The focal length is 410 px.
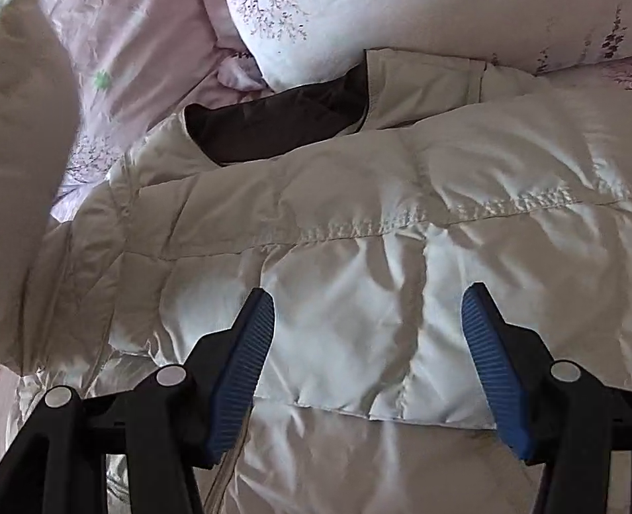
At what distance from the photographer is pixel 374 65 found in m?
0.28

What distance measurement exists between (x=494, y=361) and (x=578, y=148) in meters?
0.15

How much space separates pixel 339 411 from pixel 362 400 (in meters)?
0.02

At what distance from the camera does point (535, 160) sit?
18.5cm

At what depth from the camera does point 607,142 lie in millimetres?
170

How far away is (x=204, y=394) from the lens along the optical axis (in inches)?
3.16

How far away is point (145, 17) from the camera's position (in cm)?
33.0

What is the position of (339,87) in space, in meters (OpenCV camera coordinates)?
(0.018, -0.137, 0.311)

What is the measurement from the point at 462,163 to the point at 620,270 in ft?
0.34

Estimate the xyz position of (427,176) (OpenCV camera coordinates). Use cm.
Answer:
(6.1, -4.3, 21.4)

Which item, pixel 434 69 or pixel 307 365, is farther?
pixel 434 69

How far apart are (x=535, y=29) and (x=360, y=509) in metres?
0.31

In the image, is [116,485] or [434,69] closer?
[116,485]

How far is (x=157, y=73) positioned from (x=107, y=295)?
22.4 cm

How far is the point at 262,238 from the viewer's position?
25.2cm

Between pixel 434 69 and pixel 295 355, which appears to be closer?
pixel 295 355

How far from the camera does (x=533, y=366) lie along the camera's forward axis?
0.08 m

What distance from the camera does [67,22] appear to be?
32.5 centimetres

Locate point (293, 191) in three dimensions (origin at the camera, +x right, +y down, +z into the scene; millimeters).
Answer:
(-15, -42, 259)

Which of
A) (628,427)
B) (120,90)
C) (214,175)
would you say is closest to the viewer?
(628,427)

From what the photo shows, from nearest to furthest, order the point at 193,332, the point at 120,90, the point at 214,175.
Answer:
the point at 193,332, the point at 214,175, the point at 120,90

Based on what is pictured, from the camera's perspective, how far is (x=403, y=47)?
0.27 m

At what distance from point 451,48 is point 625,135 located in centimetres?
14.8
